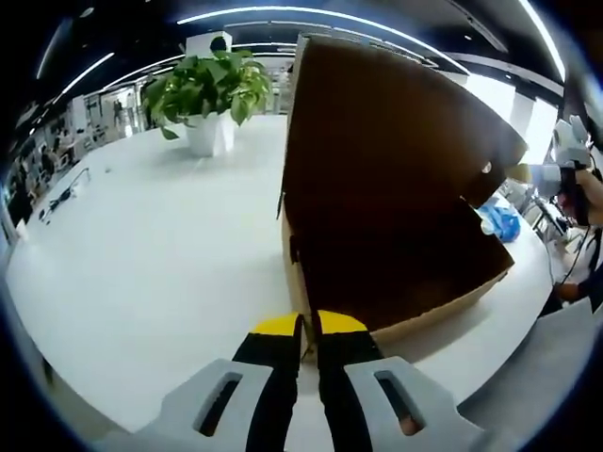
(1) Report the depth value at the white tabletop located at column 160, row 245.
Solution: 24.3 centimetres.
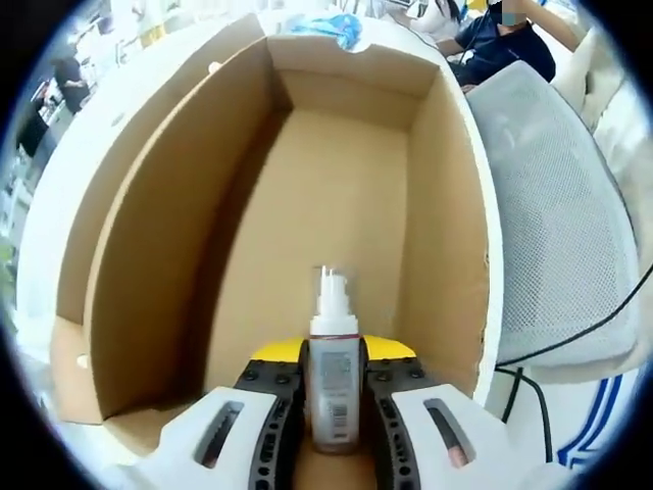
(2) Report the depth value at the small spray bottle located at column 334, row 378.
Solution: 9.7 centimetres.
